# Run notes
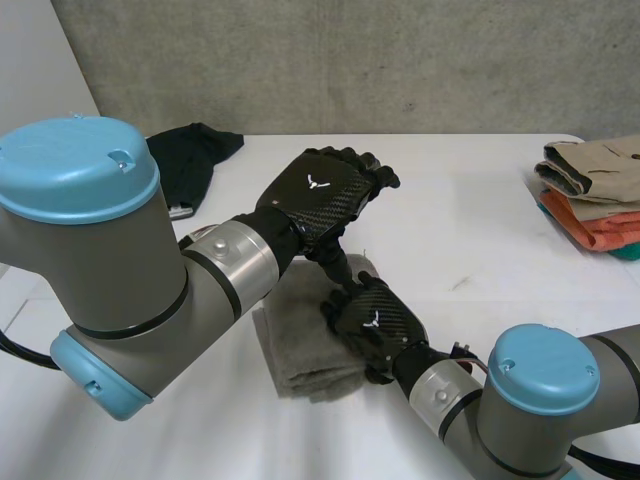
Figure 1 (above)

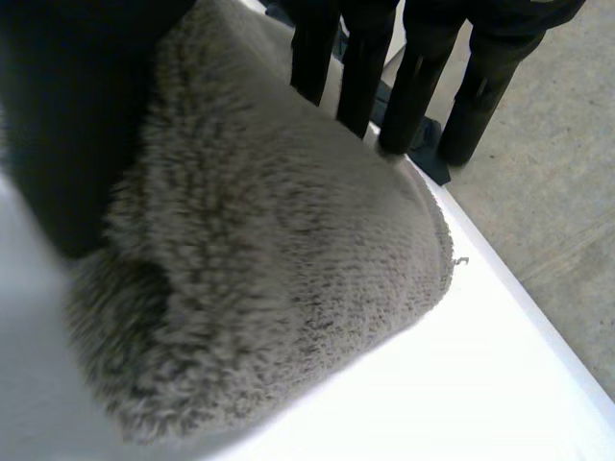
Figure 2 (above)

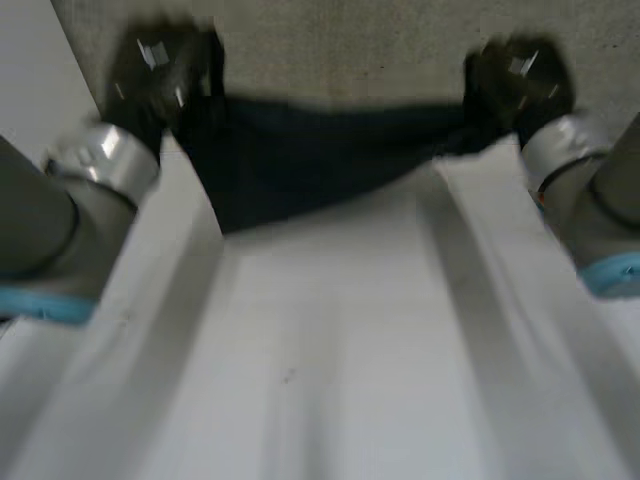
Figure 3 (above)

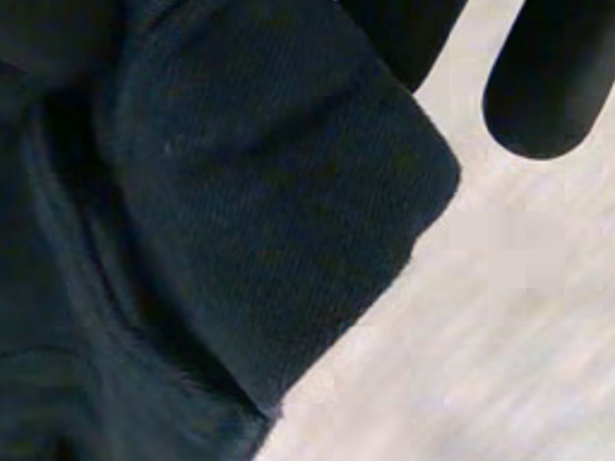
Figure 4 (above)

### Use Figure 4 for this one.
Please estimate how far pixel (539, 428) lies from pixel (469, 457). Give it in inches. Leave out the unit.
1.7

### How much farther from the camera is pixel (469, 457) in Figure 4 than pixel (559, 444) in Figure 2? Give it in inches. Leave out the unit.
13.1

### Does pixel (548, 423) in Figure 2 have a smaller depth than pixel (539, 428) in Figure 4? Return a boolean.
True

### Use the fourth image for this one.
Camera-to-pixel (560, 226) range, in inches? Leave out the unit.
22.7

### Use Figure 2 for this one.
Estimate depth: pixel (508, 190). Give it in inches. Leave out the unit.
26.3

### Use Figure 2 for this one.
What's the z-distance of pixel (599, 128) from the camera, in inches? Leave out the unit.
23.4

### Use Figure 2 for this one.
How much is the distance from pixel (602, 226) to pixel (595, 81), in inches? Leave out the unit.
9.5

